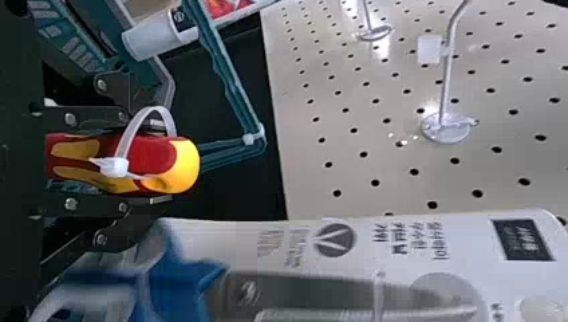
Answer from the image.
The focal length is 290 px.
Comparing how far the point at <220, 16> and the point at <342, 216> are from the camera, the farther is the point at <220, 16>.
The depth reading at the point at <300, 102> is 301 mm.
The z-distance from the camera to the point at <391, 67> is 295 mm.
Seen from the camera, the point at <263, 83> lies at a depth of 364 mm.
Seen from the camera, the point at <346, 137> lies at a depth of 251 mm.
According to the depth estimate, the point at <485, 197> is 184 mm from the camera.
